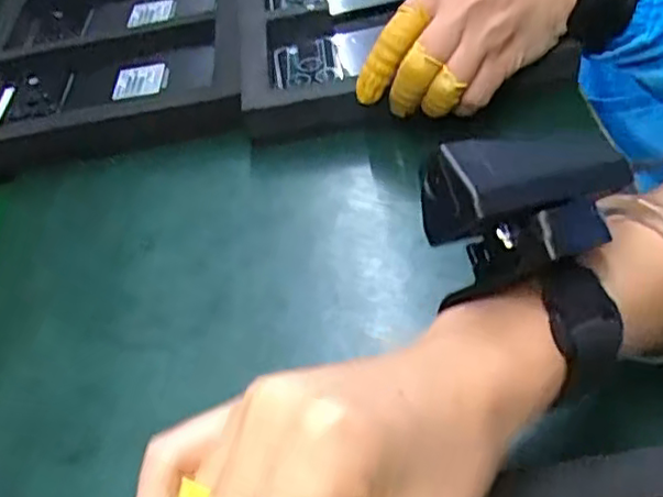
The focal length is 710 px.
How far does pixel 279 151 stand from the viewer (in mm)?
466

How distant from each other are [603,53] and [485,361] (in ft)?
1.030

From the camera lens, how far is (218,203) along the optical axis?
0.431 metres

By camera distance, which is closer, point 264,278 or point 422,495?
point 422,495

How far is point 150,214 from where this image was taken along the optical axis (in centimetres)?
43.9

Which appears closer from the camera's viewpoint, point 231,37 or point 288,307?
point 288,307

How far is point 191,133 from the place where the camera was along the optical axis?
490mm

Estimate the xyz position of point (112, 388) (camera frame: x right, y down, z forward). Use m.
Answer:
(-0.109, 0.070, 0.353)

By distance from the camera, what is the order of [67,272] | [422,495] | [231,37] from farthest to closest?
[231,37]
[67,272]
[422,495]

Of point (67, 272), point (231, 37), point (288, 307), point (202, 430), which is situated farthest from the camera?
point (231, 37)

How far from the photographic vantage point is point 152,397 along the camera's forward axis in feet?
1.138

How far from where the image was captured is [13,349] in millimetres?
383

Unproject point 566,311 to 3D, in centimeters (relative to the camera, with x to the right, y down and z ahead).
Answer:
(7.7, 2.1, 23.4)

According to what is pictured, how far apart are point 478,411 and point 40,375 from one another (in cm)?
24.9

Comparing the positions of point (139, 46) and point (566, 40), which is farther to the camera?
point (139, 46)

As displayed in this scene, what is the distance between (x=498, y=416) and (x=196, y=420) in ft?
0.298

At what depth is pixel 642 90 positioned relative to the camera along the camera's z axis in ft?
1.560

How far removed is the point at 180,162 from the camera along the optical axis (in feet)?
1.554

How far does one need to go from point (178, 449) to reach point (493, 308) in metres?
0.113

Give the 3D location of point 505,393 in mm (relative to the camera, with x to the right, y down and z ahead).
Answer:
(53, 44, 218)

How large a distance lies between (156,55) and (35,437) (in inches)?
12.97

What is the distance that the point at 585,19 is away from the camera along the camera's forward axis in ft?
1.467

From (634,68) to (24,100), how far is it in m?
0.437
